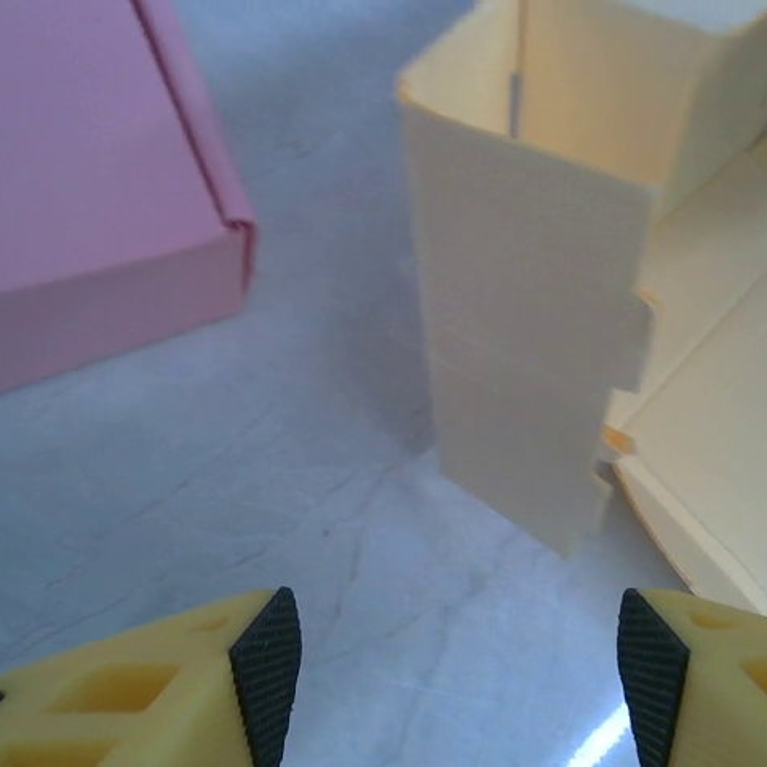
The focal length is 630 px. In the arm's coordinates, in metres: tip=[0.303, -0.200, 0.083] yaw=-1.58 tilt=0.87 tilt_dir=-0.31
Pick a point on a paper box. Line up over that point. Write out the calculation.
Paper box: pixel (529, 344)
Going straight down, the gripper lands at: (366, 624)
Error right in the image ≈ 0.010 m
Error up in the image ≈ 0.042 m
Image right, in the arm's axes = (cos(yaw), sin(yaw)) = (cos(-1.58), sin(-1.58)) = (-0.009, -1.000)
Image up, in the arm's axes = (-sin(yaw), cos(yaw)) = (1.000, -0.009)
Move = error right × image right + error up × image up = 0.010 × (-0.009, -1.000) + 0.042 × (1.000, -0.009) = (0.042, -0.010) m
Target = tip + move = (0.303, -0.200) + (0.042, -0.010) = (0.345, -0.210) m
Length of the move = √(0.042² + (-0.010)²) = 0.043 m
Already lined up (within 0.02 m)? 0.043 ≥ 0.02, so no
